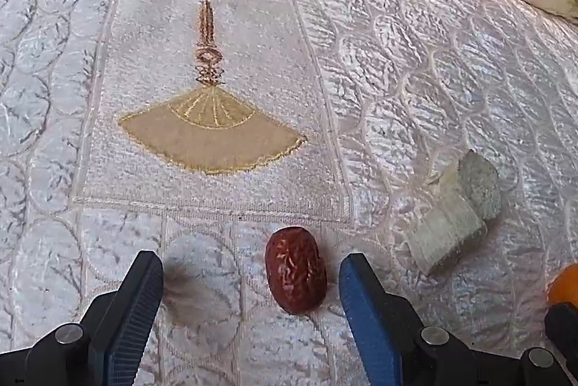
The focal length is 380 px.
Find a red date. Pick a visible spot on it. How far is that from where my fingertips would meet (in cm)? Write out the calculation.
Where the fingertips would meet: at (247, 270), depth ≈ 13.1 cm
Red date: at (295, 279), depth ≈ 11.4 cm
Forward = object depth − fingertip depth = 11.4 − 13.1 = -1.7 cm
Right of the fingertips ≈ 1.5 cm
Down from the fingertips ≈ -0.2 cm
Total distance = √(forward² + right² + down²) = √((-1.7)² + 1.5² + (-0.2)²) = 2.3 cm
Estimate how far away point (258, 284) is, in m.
0.126
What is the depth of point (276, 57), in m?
0.177
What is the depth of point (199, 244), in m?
0.131
